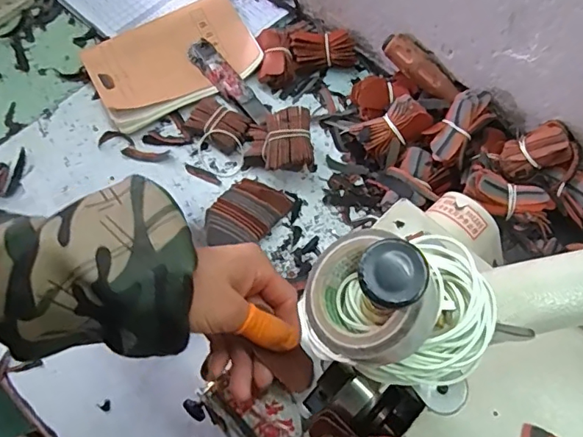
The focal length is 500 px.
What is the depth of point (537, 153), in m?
0.497
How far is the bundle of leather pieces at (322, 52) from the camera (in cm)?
63.7
